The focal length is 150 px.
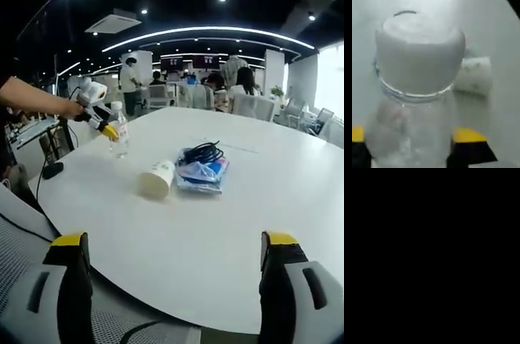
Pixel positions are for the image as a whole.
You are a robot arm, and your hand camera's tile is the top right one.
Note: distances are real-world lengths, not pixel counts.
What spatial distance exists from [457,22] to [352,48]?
1.096 ft

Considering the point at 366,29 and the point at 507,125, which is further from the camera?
the point at 366,29

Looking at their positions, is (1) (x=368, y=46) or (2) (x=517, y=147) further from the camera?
(1) (x=368, y=46)

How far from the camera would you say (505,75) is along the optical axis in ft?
1.097

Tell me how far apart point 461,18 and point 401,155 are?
507mm

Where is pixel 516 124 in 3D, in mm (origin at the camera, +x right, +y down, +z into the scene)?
(153, 79, 253)

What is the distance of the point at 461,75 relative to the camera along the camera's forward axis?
252 millimetres

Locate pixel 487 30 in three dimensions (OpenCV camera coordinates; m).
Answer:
(0.175, -0.165, 0.461)

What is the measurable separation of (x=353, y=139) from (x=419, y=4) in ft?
1.911

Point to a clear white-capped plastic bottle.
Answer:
[413, 103]

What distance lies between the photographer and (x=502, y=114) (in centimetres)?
26.5

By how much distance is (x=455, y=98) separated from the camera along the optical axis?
0.913 ft

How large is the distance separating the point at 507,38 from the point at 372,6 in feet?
1.670

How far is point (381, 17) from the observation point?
1.459ft

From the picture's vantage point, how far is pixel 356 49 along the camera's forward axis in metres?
0.327

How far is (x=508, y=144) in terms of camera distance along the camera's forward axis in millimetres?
228

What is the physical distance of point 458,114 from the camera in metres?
0.257

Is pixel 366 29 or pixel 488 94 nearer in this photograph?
pixel 488 94
